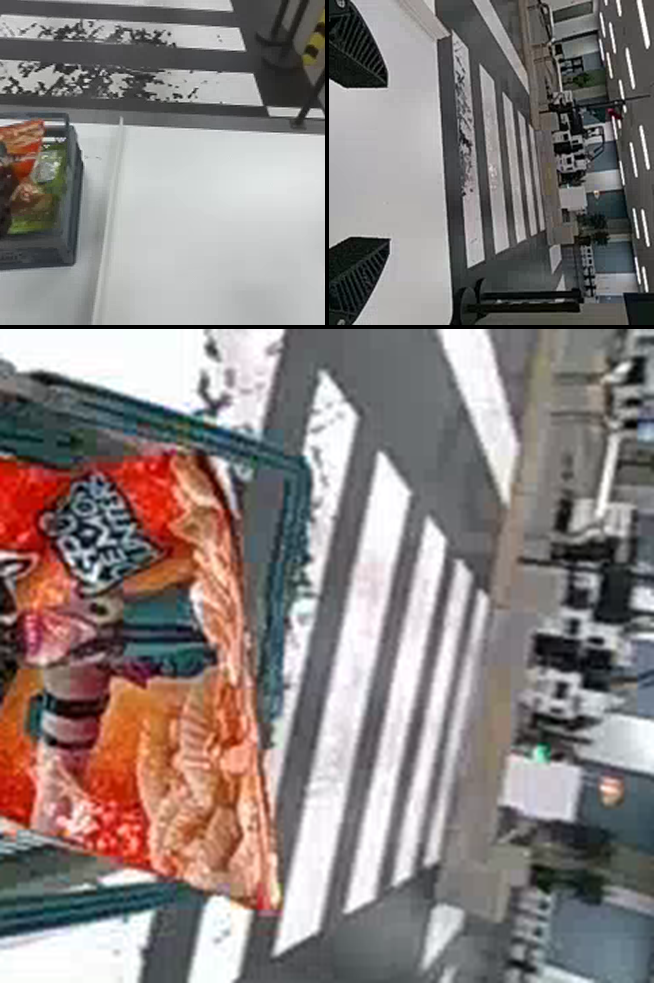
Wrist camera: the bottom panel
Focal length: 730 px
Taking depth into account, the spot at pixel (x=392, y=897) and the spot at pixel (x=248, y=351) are 12.6 ft apart.
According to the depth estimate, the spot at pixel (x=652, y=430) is 45.7 ft from the camera.
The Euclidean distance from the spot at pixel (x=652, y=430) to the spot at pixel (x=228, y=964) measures 45.8 ft.
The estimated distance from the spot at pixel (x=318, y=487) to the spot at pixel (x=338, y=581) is 1.6 ft.
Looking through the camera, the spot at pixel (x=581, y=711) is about 30.4 ft away.
